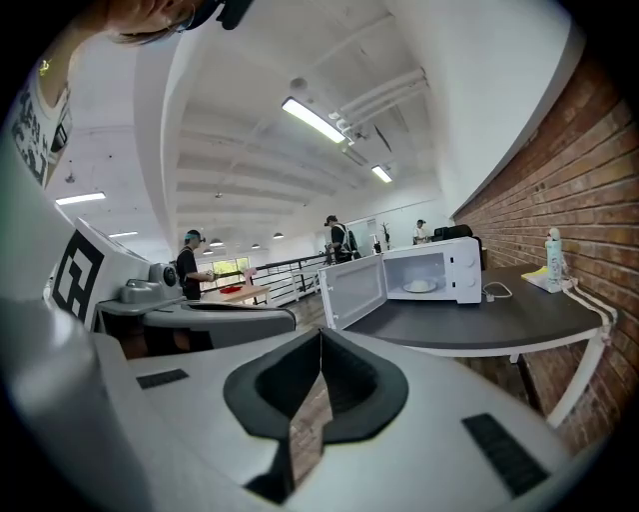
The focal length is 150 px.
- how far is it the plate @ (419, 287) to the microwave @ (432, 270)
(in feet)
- 0.3 ft
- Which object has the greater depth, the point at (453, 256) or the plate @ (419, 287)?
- the plate @ (419, 287)
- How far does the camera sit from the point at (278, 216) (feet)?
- 19.4 ft
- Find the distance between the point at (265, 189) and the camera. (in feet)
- 14.3 ft
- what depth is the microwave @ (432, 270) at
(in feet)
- 1.9 ft
